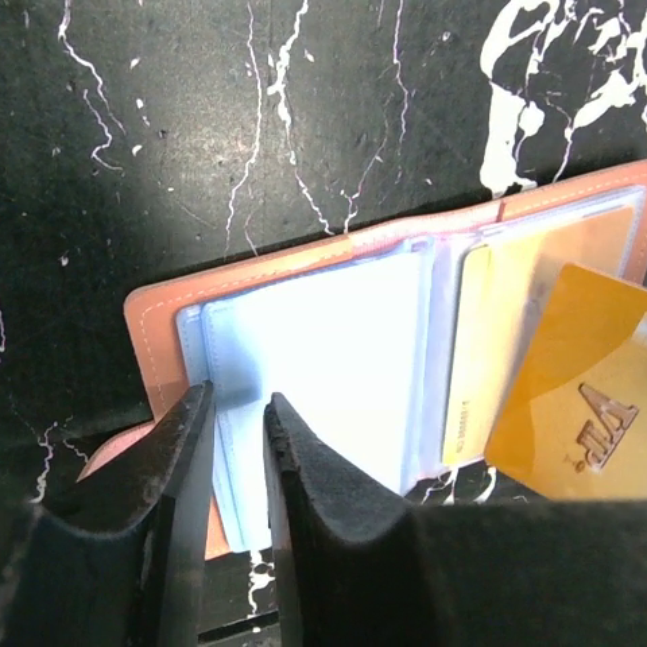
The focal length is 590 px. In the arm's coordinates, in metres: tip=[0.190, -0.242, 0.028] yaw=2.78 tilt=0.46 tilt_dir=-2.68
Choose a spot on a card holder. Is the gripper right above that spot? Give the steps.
Card holder: at (317, 337)
Going straight down, the gripper lands at: (223, 376)
Offset right in the image ≈ 0.027 m
Offset up in the image ≈ 0.007 m
Image right, in the arm's axes = (cos(yaw), sin(yaw)) = (cos(2.78), sin(2.78)) = (-0.935, 0.354)
Image up, in the arm's axes = (-sin(yaw), cos(yaw)) = (-0.354, -0.935)
Move = offset right × image right + offset up × image up = 0.027 × (-0.935, 0.354) + 0.007 × (-0.354, -0.935) = (-0.028, 0.003) m
Target = tip + move = (0.190, -0.242) + (-0.028, 0.003) = (0.162, -0.239) m
Distance to move = √((-0.028)² + 0.003²) = 0.028 m
Lined up (within 0.02 m)? 0.028 ≥ 0.02, so no
